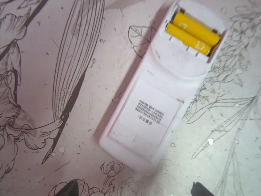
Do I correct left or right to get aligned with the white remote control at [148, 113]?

The lateral correction needed for the white remote control at [148, 113] is to the right.

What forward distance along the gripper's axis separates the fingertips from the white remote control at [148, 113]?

The axial distance from the jaws to the white remote control at [148, 113] is 4.1 centimetres.

